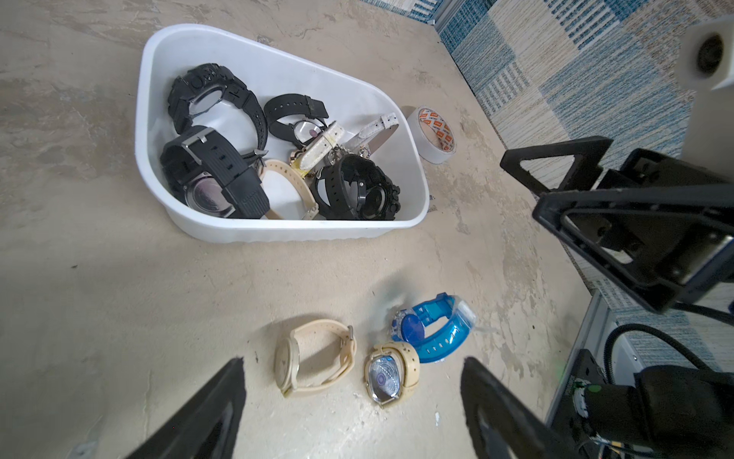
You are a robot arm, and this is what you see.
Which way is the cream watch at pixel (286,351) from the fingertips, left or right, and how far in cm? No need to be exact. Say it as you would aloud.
left: five centimetres
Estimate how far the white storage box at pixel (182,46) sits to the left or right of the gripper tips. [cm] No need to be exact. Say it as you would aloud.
left: thirteen centimetres
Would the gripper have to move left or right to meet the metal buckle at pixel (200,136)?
left
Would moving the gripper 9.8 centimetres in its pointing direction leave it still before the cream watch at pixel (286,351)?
no
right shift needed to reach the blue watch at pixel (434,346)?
yes
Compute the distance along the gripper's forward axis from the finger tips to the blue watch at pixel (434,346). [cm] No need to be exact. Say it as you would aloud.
eight centimetres
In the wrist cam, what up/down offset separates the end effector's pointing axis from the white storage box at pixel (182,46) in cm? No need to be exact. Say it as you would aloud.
up: eleven centimetres
